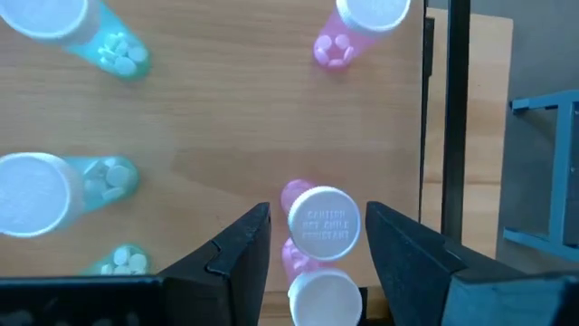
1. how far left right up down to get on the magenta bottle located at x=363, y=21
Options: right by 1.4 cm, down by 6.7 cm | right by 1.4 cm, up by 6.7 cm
right by 1.4 cm, up by 6.7 cm
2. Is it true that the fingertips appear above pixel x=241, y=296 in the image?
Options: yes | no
yes
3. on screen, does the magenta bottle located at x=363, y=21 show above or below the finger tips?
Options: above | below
above
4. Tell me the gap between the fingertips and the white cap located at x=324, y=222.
0.4 cm
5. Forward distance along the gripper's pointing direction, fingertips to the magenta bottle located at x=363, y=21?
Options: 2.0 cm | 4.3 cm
2.0 cm
